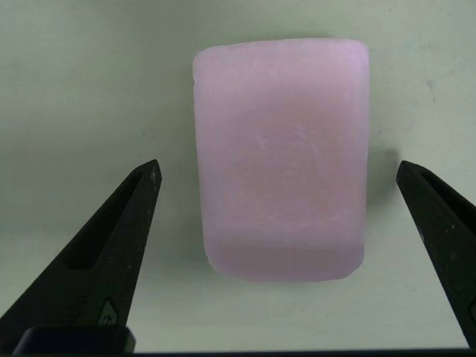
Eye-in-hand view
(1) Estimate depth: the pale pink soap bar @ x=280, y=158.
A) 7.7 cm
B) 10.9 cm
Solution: B
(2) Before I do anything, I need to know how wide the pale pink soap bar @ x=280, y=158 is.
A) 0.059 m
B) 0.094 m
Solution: A
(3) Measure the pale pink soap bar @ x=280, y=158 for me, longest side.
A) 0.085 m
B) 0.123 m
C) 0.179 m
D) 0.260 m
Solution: A
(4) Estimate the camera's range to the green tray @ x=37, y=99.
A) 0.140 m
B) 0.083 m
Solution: A
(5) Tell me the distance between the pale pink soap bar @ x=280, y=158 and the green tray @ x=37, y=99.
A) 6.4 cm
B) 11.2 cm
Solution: B
